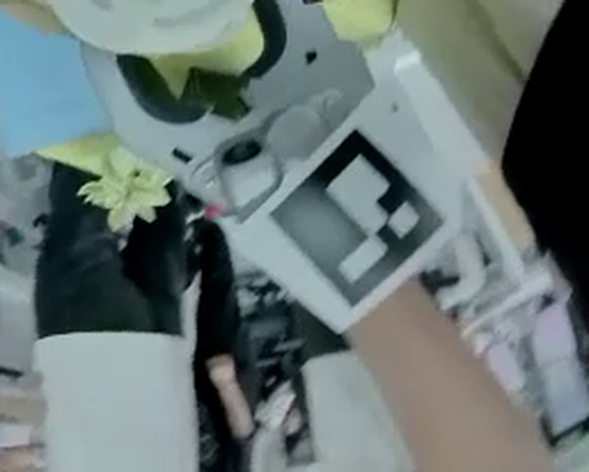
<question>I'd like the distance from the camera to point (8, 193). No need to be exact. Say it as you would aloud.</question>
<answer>Seven hundred seventy-nine millimetres</answer>
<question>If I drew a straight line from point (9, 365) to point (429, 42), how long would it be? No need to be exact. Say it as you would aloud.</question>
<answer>One thousand one hundred eleven millimetres</answer>
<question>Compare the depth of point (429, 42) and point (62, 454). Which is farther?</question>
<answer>Point (62, 454)</answer>
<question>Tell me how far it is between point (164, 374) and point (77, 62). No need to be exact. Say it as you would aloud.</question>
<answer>Five hundred eighty-eight millimetres</answer>
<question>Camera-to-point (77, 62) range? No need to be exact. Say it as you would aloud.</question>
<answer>Two hundred sixty-three millimetres</answer>
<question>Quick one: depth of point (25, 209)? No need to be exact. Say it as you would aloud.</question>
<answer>Eight hundred twenty-seven millimetres</answer>
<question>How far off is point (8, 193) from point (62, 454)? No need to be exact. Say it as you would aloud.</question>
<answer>Seven hundred forty-six millimetres</answer>
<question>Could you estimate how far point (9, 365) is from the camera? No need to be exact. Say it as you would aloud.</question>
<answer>Seven hundred thirty-two millimetres</answer>
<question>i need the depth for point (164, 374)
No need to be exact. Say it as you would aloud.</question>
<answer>Six hundred forty-five millimetres</answer>
